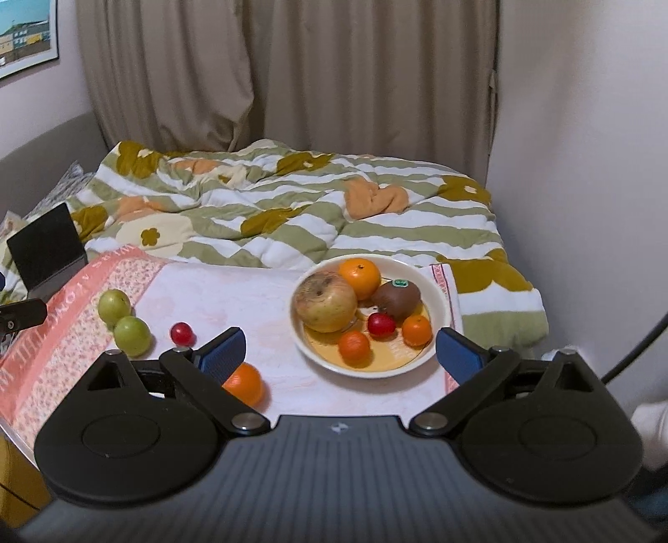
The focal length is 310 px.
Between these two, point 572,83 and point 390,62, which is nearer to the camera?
point 572,83

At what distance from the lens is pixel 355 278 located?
393 mm

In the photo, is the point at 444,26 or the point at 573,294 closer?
the point at 573,294

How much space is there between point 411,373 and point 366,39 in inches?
51.97

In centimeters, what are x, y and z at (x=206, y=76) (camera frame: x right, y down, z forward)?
(-60.0, -82.4, 116.1)

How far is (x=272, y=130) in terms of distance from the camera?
1.430 m

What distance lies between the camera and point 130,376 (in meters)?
0.066

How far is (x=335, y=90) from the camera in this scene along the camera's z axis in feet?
4.240

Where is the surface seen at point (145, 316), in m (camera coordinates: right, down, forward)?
(-0.283, 0.088, 0.391)

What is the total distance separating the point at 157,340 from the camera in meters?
0.359

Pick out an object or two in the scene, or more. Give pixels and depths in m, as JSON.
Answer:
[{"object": "white bowl", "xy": [436, 293], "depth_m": 0.389}, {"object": "small red fruit", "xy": [182, 333], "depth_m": 0.347}, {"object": "apple", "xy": [326, 301], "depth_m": 0.336}, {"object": "kiwi", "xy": [397, 299], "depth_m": 0.369}]

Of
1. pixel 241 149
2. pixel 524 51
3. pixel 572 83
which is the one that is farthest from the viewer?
pixel 241 149

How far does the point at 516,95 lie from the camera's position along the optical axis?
0.912 m

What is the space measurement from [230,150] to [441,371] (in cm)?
146.7

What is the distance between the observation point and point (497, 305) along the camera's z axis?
0.525 meters

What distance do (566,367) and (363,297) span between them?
330 mm

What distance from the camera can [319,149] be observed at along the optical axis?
59.33 inches

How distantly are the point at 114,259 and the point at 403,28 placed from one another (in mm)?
1340
